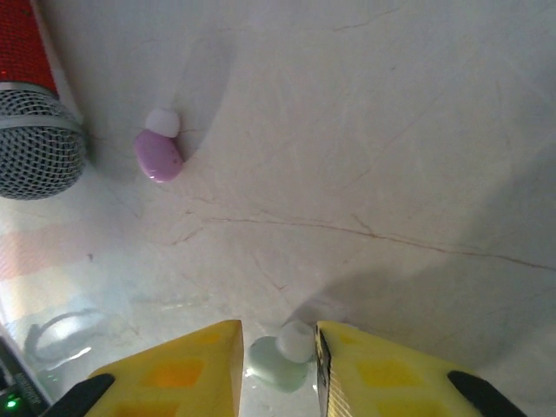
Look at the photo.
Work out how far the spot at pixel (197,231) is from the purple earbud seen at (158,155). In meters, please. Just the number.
0.033
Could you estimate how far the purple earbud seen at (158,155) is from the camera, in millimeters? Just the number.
124
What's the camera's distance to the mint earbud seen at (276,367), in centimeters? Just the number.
10.6
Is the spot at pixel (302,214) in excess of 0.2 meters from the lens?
no
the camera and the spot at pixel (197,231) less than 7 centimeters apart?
no
